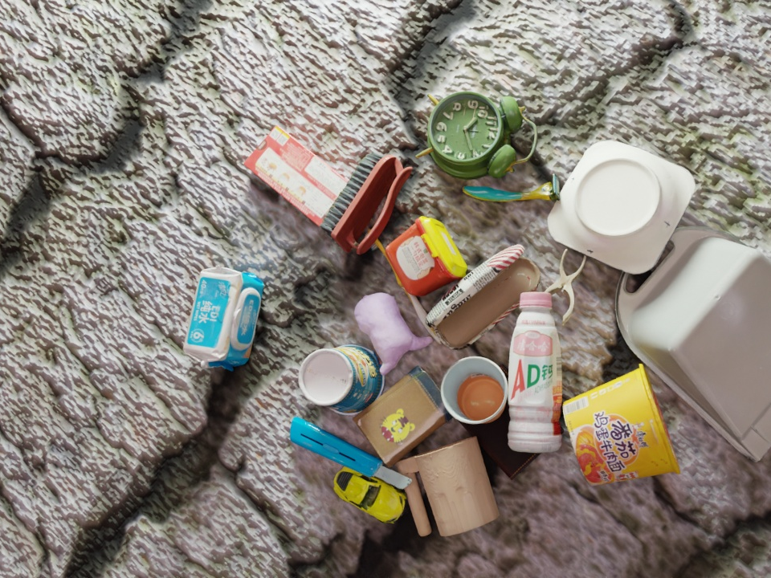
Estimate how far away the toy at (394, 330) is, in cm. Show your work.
Endpoints: (364, 296), (405, 354)
True size ~ 9.5 cm
Size in the image = sqrt((405 - 364)**2 + (354 - 296)**2) = 71 px
Focal length ~ 740 px
Distance = focal length * true size / size in the image = 740 * 9.5 / 71 = 99.0 cm
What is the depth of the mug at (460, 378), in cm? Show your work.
Endpoints: (474, 355), (474, 424)
True size ~ 8.5 cm
Size in the image = 424 - 355 = 69 px
Distance = focal length * true size / size in the image = 740 * 8.5 / 69 = 91.2 cm
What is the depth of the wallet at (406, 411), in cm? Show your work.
Endpoints: (370, 444), (438, 387)
True size ~ 11.5 cm
Size in the image = sqrt((438 - 370)**2 + (444 - 387)**2) = 89 px
Distance = focal length * true size / size in the image = 740 * 11.5 / 89 = 95.6 cm
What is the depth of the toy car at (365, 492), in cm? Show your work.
Endpoints: (335, 476), (403, 512)
True size ~ 10.2 cm
Size in the image = sqrt((403 - 335)**2 + (512 - 476)**2) = 77 px
Distance = focal length * true size / size in the image = 740 * 10.2 / 77 = 98.0 cm
